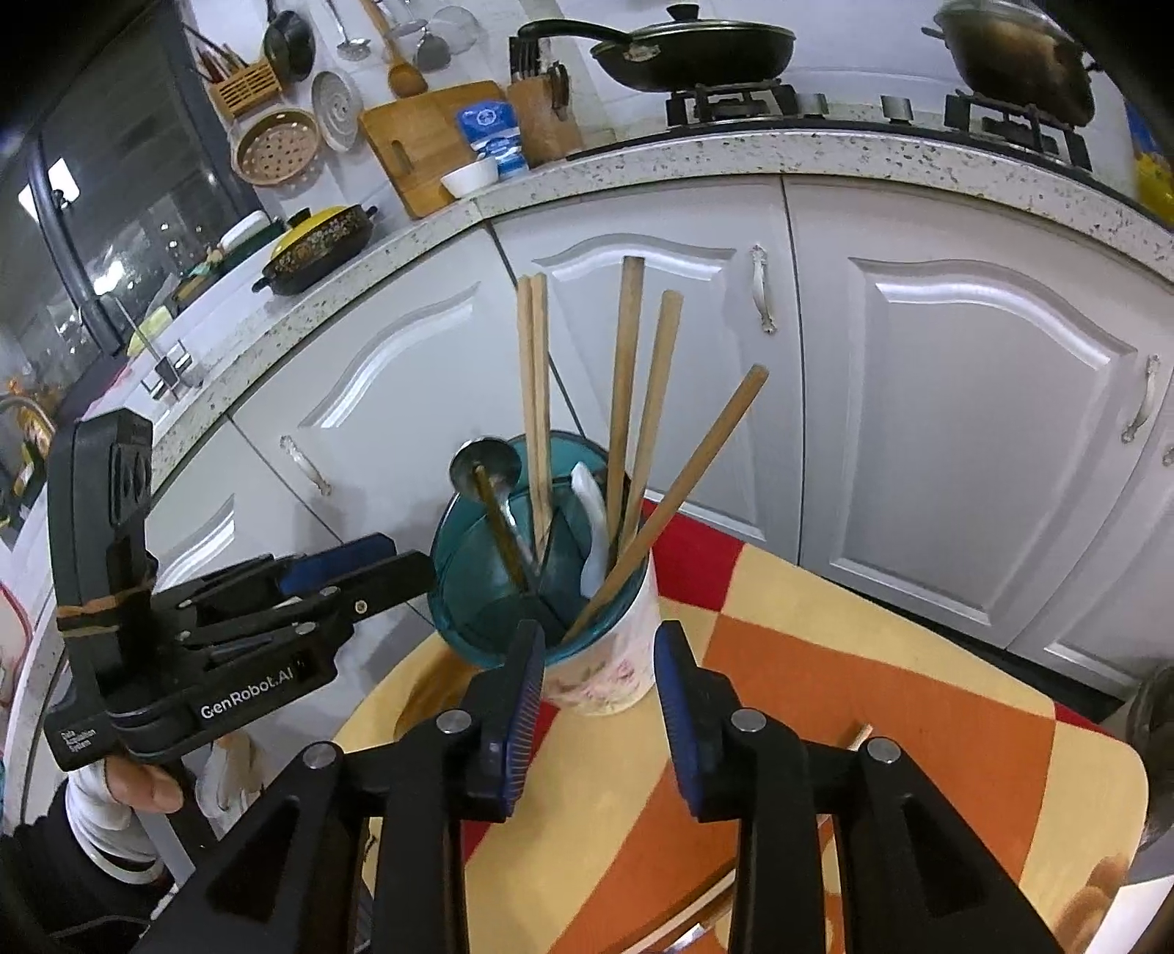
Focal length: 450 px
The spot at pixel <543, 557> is 87 mm above the table.
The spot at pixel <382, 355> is 133 mm above the table.
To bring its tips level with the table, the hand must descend 163 mm.
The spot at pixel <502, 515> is 115 mm above the table.
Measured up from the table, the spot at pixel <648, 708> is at 0 mm.
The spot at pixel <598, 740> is 0 mm above the table.
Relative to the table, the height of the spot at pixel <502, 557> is 95 mm.
